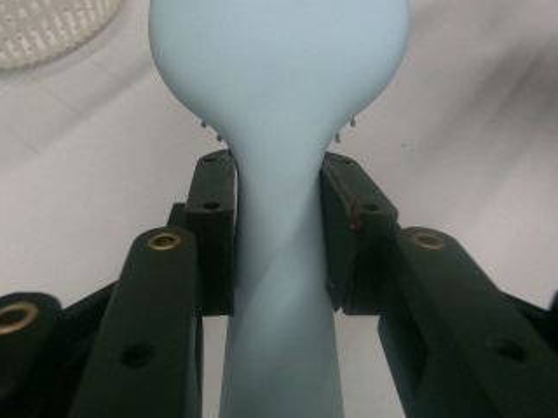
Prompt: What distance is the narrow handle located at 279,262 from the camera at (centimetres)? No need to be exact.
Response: 9 cm

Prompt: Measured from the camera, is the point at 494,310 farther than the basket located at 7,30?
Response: No

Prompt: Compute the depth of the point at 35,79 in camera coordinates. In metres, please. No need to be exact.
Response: 0.21 m

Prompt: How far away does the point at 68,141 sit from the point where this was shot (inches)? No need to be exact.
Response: 8 in

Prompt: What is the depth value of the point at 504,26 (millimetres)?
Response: 267 mm

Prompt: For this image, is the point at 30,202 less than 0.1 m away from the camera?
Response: No

